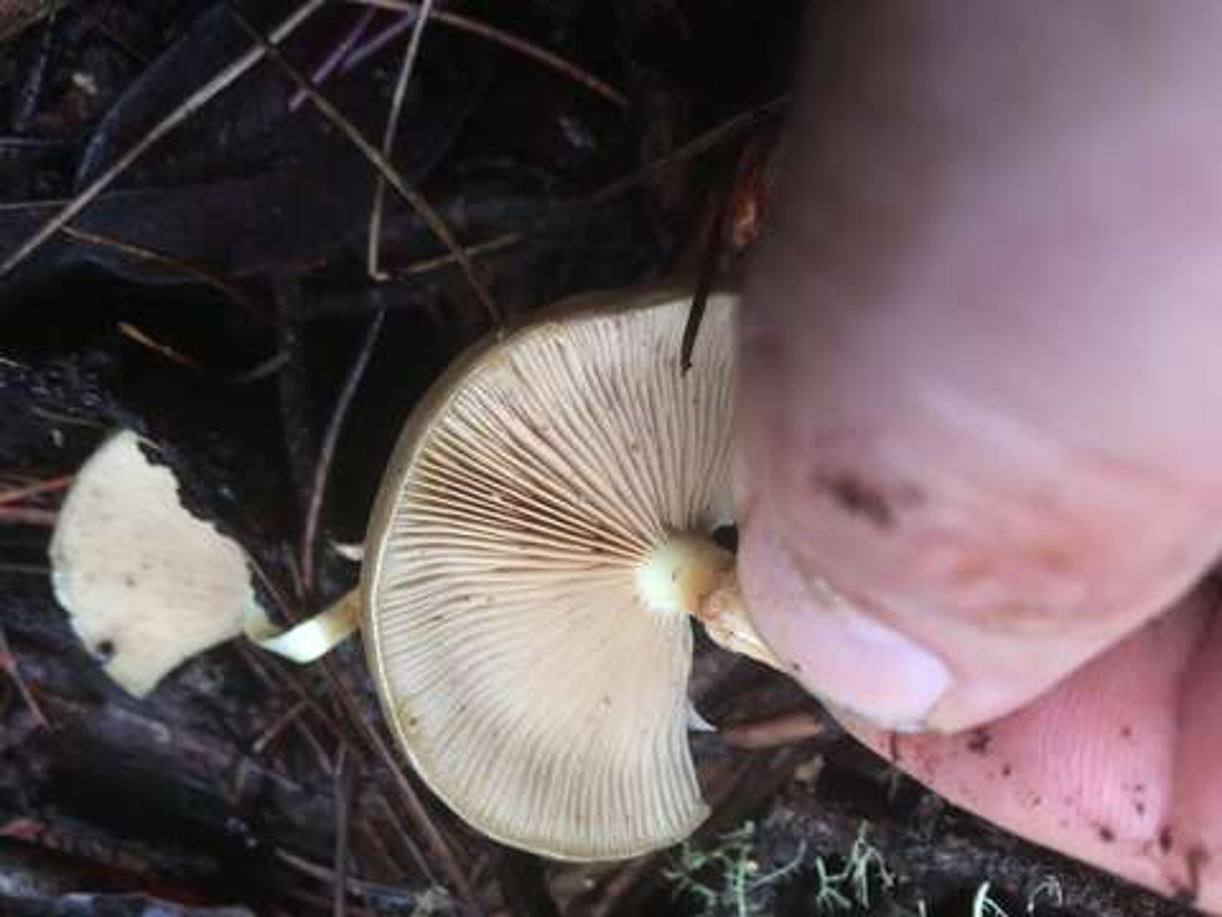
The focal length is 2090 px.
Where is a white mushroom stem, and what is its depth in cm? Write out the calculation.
Pixel: (703, 592)
Edges: (655, 548), (782, 668)
Size in the image = sqrt((782 - 655)^2 + (668 - 548)^2) = 175 px
True size: about 1.0 cm
Depth = focal length * true size / size in the image = 2090 * 1.0 / 175 = 11.9 cm
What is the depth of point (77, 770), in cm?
14.9
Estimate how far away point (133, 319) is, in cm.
13.4
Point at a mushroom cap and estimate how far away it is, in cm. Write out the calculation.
Pixel: (553, 574)
Edges: (518, 844), (589, 299)
Size in the image = sqrt((589 - 518)^2 + (844 - 299)^2) = 550 px
True size: about 3.3 cm
Depth = focal length * true size / size in the image = 2090 * 3.3 / 550 = 12.5 cm
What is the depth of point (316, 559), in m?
0.136
